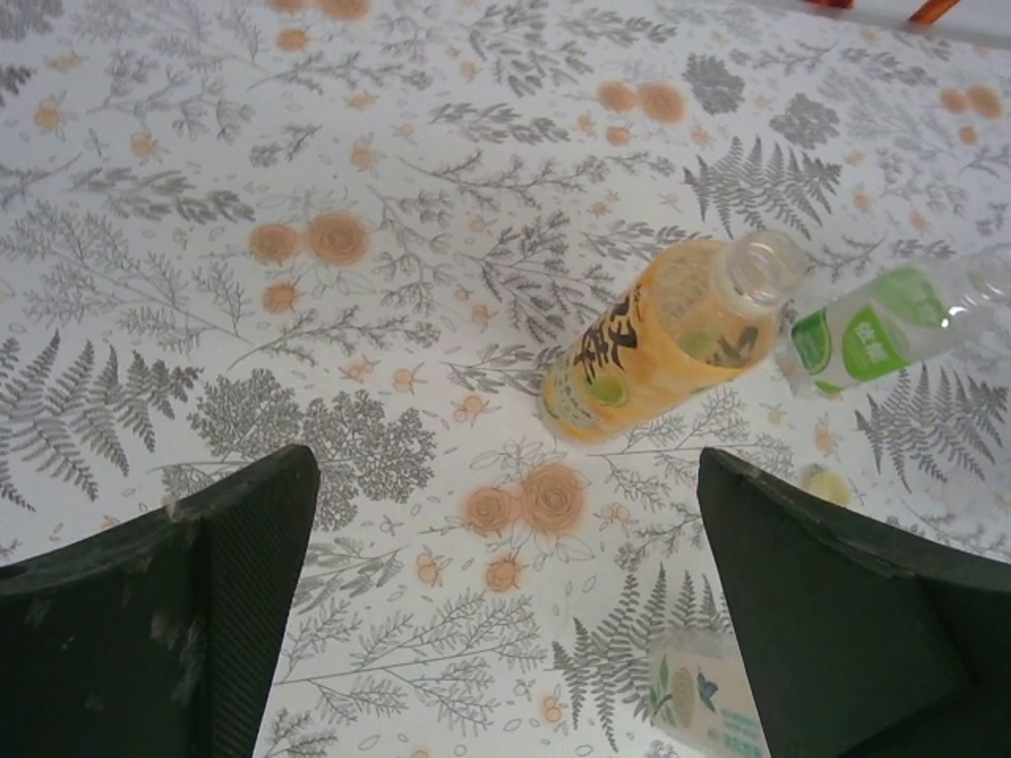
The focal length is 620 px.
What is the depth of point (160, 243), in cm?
38.5
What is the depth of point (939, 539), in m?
0.45
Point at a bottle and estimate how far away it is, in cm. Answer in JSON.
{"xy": [697, 319], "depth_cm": 24.1}
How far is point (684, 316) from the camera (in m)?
0.24
